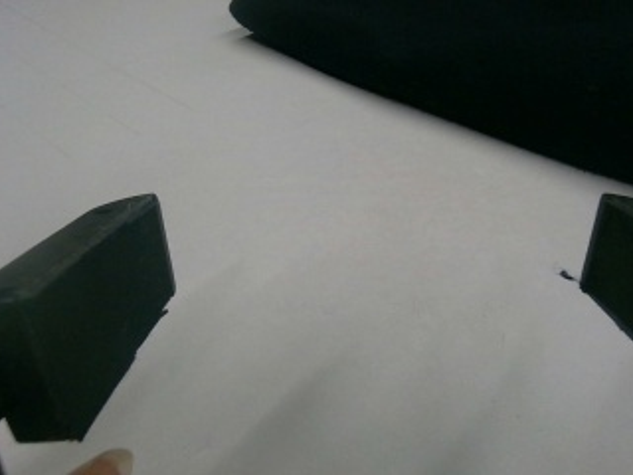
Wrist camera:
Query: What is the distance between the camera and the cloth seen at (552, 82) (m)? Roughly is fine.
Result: It's about 0.19 meters away.
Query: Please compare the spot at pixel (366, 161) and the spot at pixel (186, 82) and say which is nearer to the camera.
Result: The spot at pixel (366, 161) is in front.
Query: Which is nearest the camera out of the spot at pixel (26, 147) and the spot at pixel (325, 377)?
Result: That would be the spot at pixel (325, 377).
